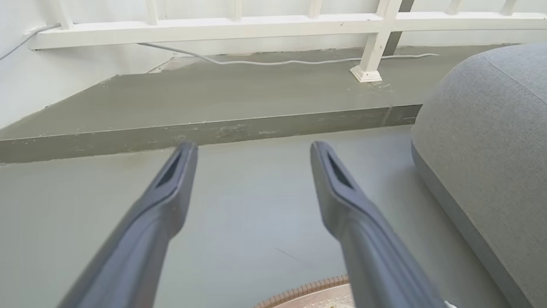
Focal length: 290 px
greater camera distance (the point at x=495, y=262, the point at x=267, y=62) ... point at x=267, y=62
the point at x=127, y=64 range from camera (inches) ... 30.6
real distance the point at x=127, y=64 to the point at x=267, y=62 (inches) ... 16.7
